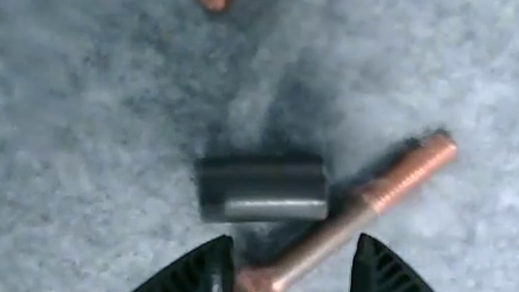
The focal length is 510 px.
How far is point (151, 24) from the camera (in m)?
0.135
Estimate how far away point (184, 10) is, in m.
0.135
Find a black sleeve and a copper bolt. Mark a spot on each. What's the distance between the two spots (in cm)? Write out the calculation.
Black sleeve: pixel (262, 189), depth ≈ 13.1 cm
Copper bolt: pixel (353, 217), depth ≈ 13.9 cm
Difference across the image ≈ 2.6 cm
Depth difference = 13.9 - 13.1 = 0.8 cm
Total distance = √(difference across the image² + depth difference²) = √(2.6² + 0.8²) = 2.7 cm
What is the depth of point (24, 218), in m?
0.141
